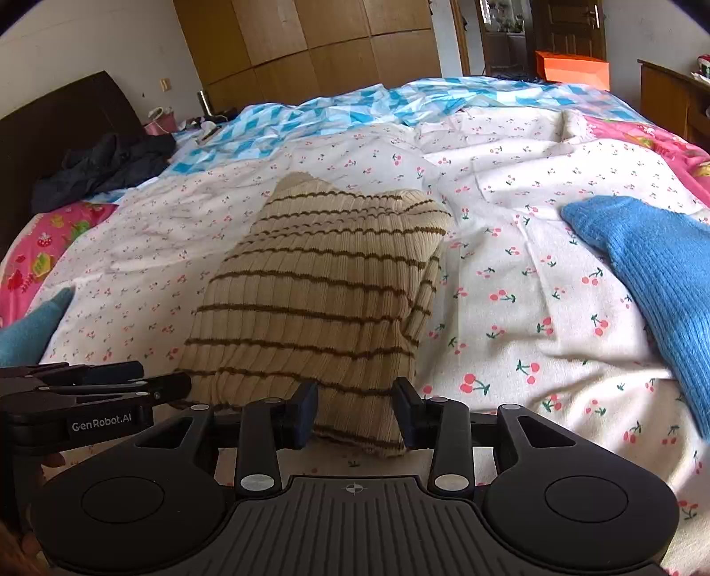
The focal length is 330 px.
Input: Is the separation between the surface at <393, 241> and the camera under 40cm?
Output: yes
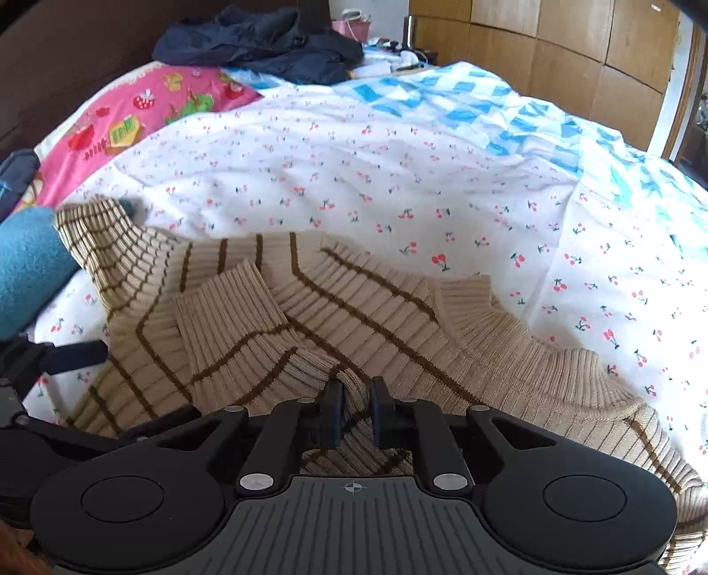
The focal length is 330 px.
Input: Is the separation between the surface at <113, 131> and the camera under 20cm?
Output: no
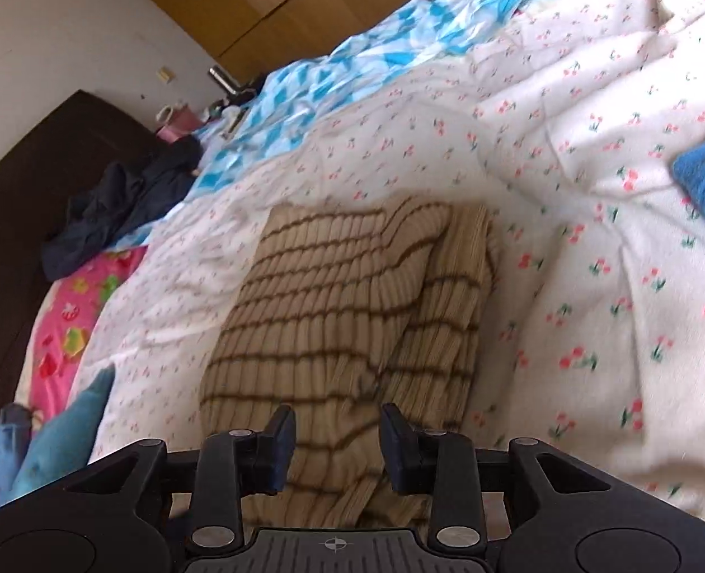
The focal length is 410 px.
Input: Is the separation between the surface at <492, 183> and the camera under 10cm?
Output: no
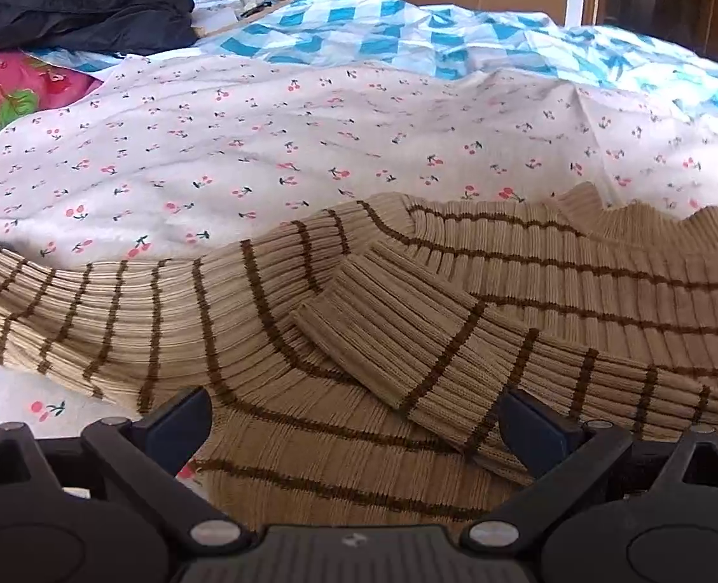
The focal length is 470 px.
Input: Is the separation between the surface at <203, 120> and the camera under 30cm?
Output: no
